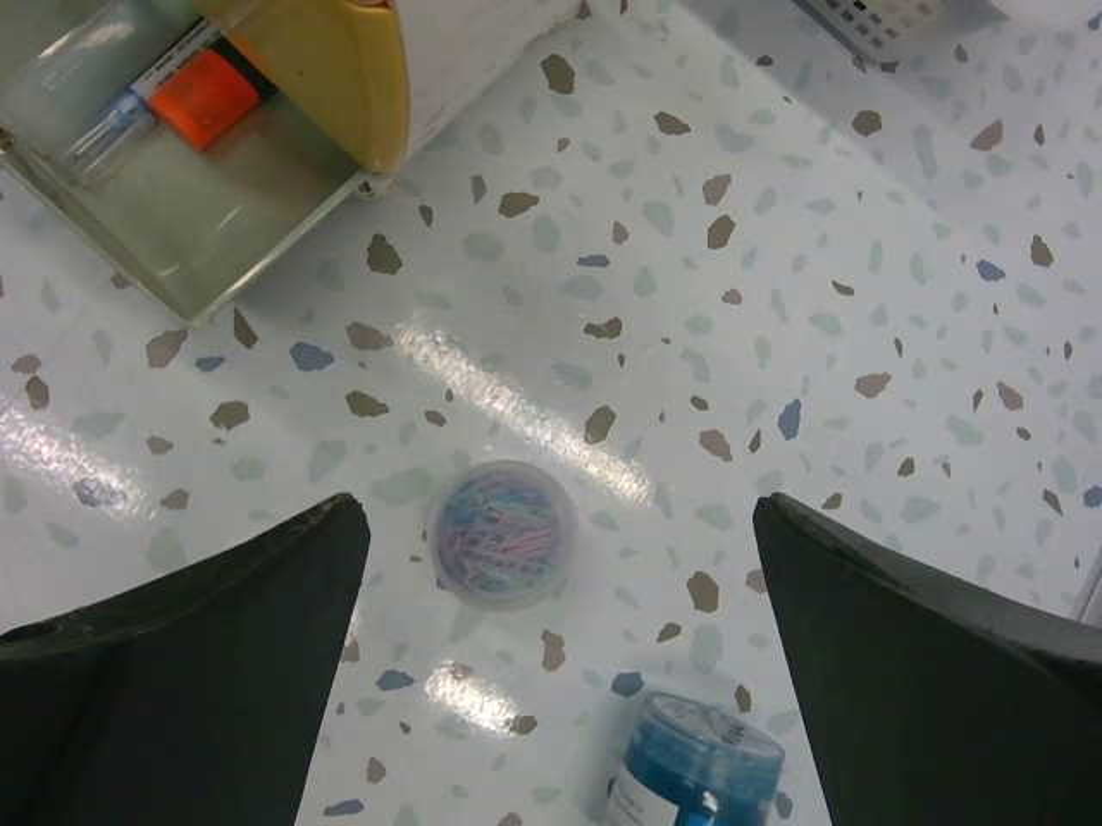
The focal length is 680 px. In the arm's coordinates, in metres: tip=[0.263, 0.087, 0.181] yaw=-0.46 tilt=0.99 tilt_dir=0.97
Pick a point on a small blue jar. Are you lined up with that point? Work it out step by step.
Small blue jar: pixel (698, 766)
Going straight down, the gripper lands at: (492, 498)
Offset right in the picture ≈ 0.081 m
Offset up in the picture ≈ -0.106 m
Picture right, in the arm's axes = (cos(yaw), sin(yaw)) = (cos(-0.46), sin(-0.46)) = (0.896, -0.444)
Picture up, in the arm's axes = (-sin(yaw), cos(yaw)) = (0.444, 0.896)
Move = offset right × picture right + offset up × picture up = 0.081 × (0.896, -0.444) + (-0.106) × (0.444, 0.896) = (0.026, -0.131) m
Target = tip + move = (0.263, 0.087) + (0.026, -0.131) = (0.289, -0.044) m
Distance to move = √(0.026² + (-0.131)²) = 0.134 m
Lined up (within 0.02 m)? 0.134 ≥ 0.02, so no
